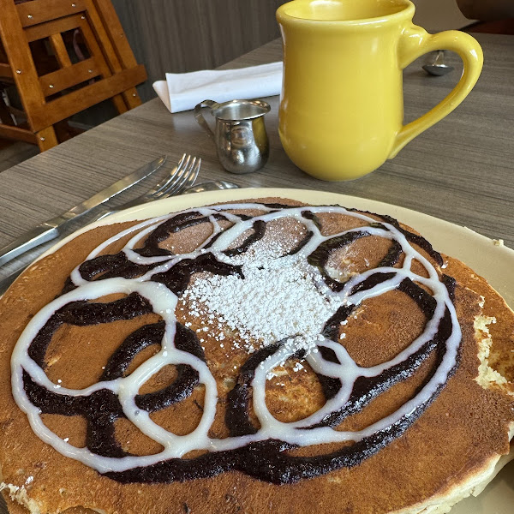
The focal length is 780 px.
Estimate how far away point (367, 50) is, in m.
0.575
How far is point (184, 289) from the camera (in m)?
0.512
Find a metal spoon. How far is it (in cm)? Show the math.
Position in the image: (211, 186)
Edges: (182, 192), (236, 184)
Span in the image = sqrt((236 - 182)^2 + (192 - 184)^2) = 55 px
Real span ≈ 4.5 cm
Distance from the camera = focal length * real span / span in the image = 780 * 4.5 / 55 = 63.8 cm
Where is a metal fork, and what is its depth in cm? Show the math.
Position in the image: (164, 186)
Edges: (92, 220), (200, 164)
Span in the image = sqrt((200 - 92)^2 + (220 - 164)^2) = 122 px
Real span ≈ 10.4 cm
Distance from the camera = focal length * real span / span in the image = 780 * 10.4 / 122 = 66.5 cm
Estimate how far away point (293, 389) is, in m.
0.463
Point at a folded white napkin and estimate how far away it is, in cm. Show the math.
Position in the image: (218, 86)
Edges: (157, 92), (280, 77)
Span in the image = sqrt((280 - 157)^2 + (92 - 77)^2) = 124 px
Real span ≈ 12.6 cm
Distance from the camera = focal length * real span / span in the image = 780 * 12.6 / 124 = 79.3 cm
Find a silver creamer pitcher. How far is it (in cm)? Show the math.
Position in the image: (238, 133)
Edges: (212, 100), (256, 170)
Span in the image = sqrt((256 - 212)^2 + (170 - 100)^2) = 83 px
Real span ≈ 7.1 cm
Distance from the camera = focal length * real span / span in the image = 780 * 7.1 / 83 = 66.7 cm
